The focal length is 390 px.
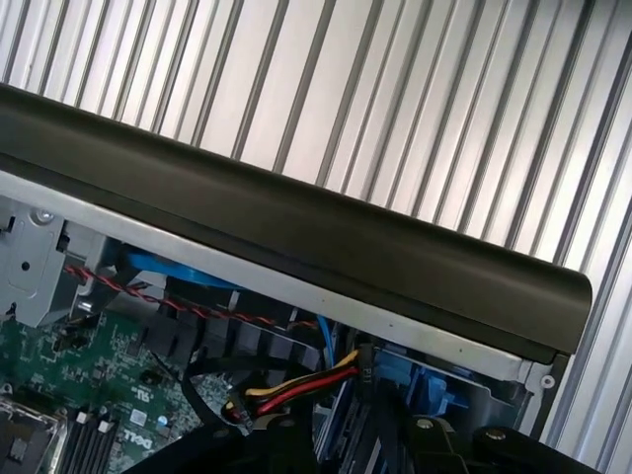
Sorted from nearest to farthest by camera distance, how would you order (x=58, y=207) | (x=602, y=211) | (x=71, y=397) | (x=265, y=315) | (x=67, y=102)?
(x=58, y=207) < (x=265, y=315) < (x=602, y=211) < (x=71, y=397) < (x=67, y=102)

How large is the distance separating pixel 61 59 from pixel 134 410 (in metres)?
0.329

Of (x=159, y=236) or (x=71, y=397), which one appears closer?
(x=159, y=236)

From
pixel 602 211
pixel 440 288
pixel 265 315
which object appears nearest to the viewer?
pixel 440 288

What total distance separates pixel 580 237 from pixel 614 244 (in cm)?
2.6

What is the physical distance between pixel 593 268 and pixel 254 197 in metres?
0.294

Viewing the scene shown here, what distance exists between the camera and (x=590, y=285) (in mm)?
148

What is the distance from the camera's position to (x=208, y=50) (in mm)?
344

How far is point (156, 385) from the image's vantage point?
12.86 inches

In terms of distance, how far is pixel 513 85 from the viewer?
31.5 centimetres

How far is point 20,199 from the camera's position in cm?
17.4

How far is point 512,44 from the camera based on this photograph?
31.4cm

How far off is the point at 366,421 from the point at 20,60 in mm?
443

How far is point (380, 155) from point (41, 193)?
0.242 m

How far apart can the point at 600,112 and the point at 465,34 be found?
0.125 metres

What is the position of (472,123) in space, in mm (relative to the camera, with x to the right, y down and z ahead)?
(130, -97, 319)

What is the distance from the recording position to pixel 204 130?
347 mm

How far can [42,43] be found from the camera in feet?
1.197

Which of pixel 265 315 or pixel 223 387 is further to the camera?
pixel 223 387

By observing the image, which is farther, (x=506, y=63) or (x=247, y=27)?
(x=247, y=27)

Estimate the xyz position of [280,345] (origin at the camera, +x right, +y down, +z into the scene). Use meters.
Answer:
(-0.021, 0.062, 0.231)

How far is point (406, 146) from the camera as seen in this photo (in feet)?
1.068

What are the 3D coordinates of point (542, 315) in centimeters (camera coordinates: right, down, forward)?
(8.6, 2.8, 14.6)
